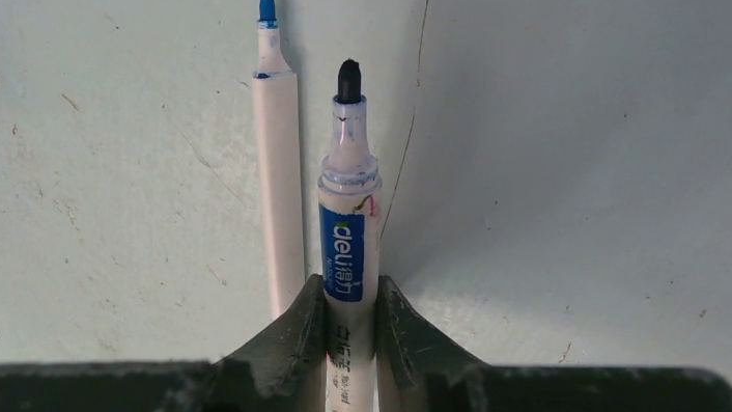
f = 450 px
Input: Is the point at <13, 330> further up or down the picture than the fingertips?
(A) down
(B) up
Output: A
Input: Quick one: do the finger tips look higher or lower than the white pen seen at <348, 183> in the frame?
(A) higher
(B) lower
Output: B
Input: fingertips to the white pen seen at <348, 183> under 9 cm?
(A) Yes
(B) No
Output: A
